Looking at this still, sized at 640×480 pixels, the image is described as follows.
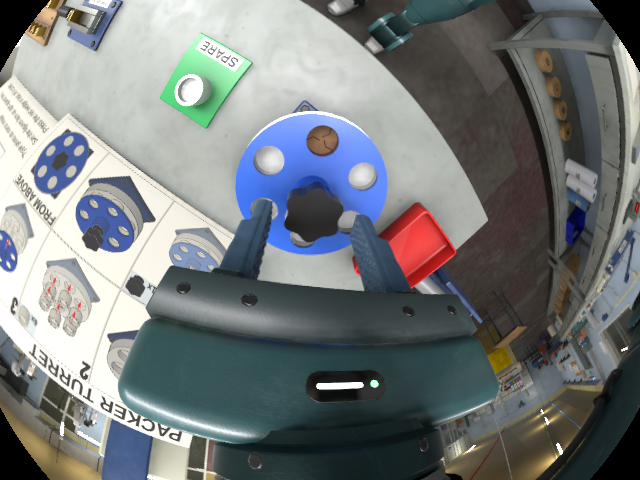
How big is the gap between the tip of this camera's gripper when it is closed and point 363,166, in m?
0.080

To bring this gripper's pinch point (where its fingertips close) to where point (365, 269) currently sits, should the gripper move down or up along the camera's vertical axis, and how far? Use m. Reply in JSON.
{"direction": "down", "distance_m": 0.031}

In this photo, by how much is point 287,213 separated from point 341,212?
0.127 feet

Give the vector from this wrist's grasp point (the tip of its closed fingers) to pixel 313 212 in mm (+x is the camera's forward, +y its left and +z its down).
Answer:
(1, 0, -5)

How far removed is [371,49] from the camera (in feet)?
2.310

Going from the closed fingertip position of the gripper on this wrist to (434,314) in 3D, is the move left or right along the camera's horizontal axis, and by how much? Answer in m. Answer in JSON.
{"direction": "right", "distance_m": 0.045}

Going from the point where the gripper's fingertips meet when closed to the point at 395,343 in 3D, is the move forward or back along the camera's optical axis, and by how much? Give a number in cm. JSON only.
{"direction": "back", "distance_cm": 9.6}

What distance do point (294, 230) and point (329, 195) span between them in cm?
3.7

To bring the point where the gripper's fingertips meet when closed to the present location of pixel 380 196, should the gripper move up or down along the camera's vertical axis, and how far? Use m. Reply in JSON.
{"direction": "up", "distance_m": 0.026}

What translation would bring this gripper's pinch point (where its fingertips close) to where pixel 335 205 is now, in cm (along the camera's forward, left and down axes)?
(-0.1, -1.6, -1.0)

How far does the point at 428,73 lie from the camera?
79.0 cm

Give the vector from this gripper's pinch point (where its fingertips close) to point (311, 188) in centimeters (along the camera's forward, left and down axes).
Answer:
(-0.6, 0.1, -2.1)

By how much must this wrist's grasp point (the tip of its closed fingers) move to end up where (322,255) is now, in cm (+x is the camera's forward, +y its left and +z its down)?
(16.2, -0.8, 3.7)

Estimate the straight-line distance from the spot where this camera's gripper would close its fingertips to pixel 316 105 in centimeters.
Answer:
13.6

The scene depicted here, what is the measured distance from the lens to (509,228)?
139.0 cm

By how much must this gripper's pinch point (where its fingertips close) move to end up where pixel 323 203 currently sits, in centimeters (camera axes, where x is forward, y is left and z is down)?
(-0.3, -0.7, -1.1)

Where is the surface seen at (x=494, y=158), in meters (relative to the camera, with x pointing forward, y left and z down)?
(1.049, -1.161, -0.542)

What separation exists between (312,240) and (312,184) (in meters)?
0.043

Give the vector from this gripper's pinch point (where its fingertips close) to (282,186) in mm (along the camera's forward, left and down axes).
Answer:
(33, 28, -33)

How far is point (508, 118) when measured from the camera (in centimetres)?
87.9
